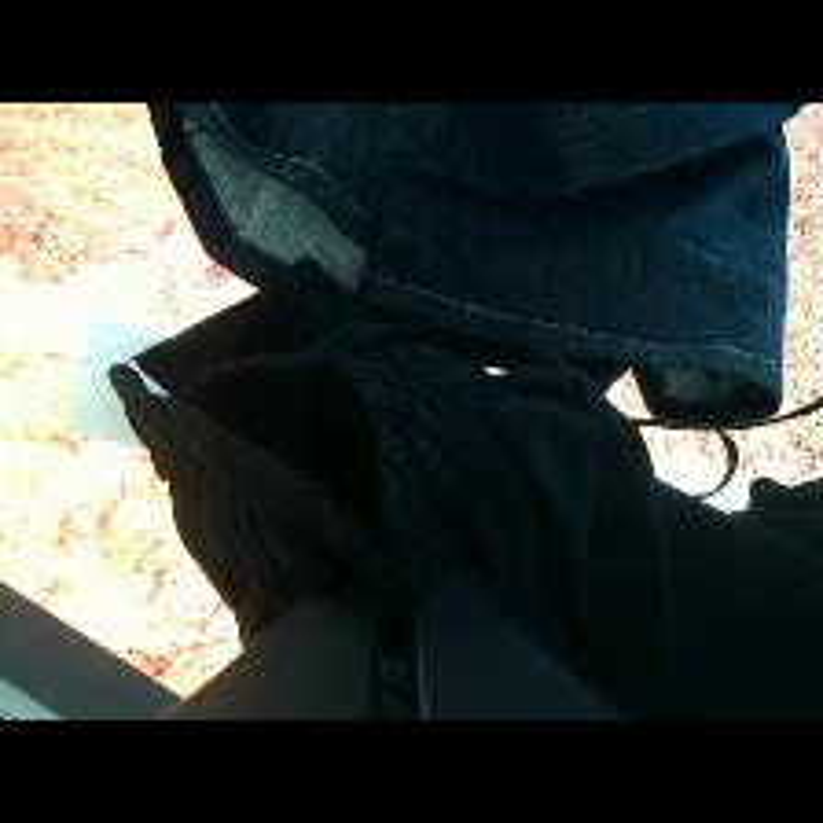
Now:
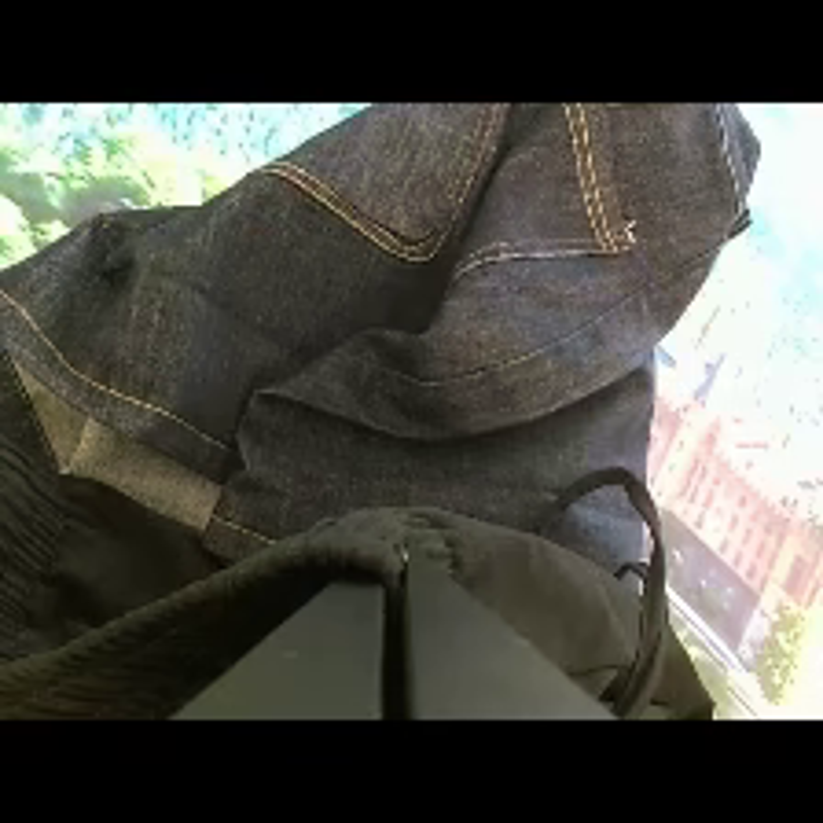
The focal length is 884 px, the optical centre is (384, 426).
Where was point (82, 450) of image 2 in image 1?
[254, 213]
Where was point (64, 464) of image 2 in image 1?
[240, 230]
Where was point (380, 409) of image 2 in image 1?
[505, 175]
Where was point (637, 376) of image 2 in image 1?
[763, 145]
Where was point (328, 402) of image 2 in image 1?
[458, 172]
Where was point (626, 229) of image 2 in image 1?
out of view
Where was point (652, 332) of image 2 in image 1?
[774, 101]
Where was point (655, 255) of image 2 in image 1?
out of view
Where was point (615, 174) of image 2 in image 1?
out of view
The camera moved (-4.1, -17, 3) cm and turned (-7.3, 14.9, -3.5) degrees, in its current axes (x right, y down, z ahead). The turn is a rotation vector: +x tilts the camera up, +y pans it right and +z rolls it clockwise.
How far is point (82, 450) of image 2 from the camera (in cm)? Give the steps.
In image 1: (254, 213)
Lens distortion: small
With the camera's turn undone = (254, 213) rotated by (7.3, -14.9, 3.5) degrees = (11, 51)
Parallax in y = 51 − 450 = -399 px
Pixels from centre = 51 − 426 = -375 px
Depth = (focal length × move down − pixels from centre × move ahead) ÷ parallax = (884 × (-17) − (-375) × 3) ÷ (-399) = (-15028 − (-1125)) ÷ (-399) = -13903 ÷ (-399) = 34.8 cm
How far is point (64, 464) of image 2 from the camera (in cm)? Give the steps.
In image 1: (240, 230)
Lens distortion: small
With the camera's turn undone = (240, 230) rotated by (7.3, -14.9, 3.5) degrees = (-6, 68)
Parallax in y = 68 − 464 = -396 px
Pixels from centre = 68 − 426 = -358 px
Depth = (focal length × move down − pixels from centre × move ahead) ÷ parallax = (884 × (-17) − (-358) × 3) ÷ (-396) = (-15028 − (-1074)) ÷ (-396) = -13954 ÷ (-396) = 35.2 cm
